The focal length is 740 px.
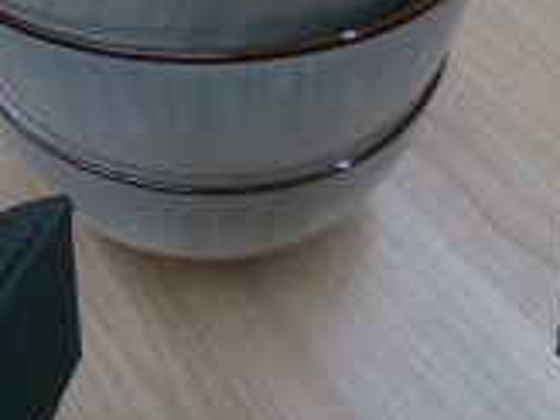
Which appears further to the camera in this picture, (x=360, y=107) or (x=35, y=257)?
(x=360, y=107)

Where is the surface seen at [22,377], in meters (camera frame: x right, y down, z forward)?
(-0.027, 0.018, 0.078)

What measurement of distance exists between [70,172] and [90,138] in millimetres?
16

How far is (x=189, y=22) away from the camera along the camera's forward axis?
0.11 metres

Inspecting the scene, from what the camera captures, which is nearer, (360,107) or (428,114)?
(360,107)

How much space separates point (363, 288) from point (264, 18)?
0.365ft

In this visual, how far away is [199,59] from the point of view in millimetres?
117

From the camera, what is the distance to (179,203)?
0.15 m

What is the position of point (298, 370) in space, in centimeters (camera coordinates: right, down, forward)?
(0.5, 4.2, 19.5)

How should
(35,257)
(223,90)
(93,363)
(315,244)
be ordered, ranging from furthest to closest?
(315,244), (93,363), (223,90), (35,257)

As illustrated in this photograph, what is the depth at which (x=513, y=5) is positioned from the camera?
0.28m

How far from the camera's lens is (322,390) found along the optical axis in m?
0.19

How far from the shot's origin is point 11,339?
0.249ft

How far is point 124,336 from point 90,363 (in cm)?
1.1

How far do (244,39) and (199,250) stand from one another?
0.07 metres

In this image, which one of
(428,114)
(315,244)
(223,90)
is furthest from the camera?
(428,114)

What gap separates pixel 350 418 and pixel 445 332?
0.04 m

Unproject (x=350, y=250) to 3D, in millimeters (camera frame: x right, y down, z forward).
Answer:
(20, 12, 216)

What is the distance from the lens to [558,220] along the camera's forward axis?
228 mm

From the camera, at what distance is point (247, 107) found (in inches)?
4.94

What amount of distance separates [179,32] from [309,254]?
4.33 inches

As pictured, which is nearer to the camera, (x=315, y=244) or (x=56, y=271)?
(x=56, y=271)

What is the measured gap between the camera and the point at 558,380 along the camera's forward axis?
20.0 cm
